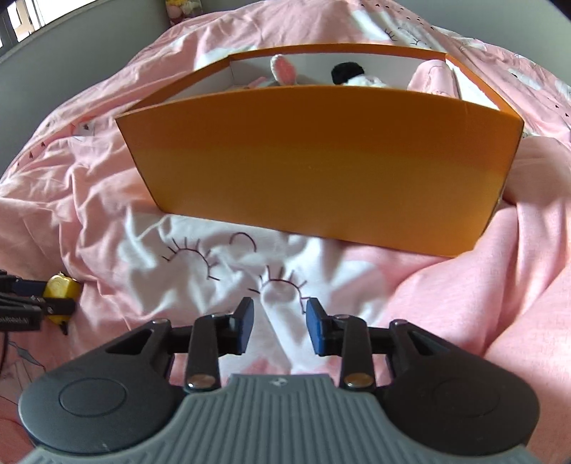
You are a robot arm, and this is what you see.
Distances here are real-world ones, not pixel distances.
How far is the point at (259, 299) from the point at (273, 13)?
about 57.4 centimeters

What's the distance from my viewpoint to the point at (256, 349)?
about 19.8 centimeters

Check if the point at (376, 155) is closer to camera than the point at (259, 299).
yes

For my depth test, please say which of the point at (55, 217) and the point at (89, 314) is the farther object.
the point at (55, 217)

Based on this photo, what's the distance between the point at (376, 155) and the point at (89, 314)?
about 27.2 centimeters

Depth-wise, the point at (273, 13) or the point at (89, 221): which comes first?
the point at (89, 221)

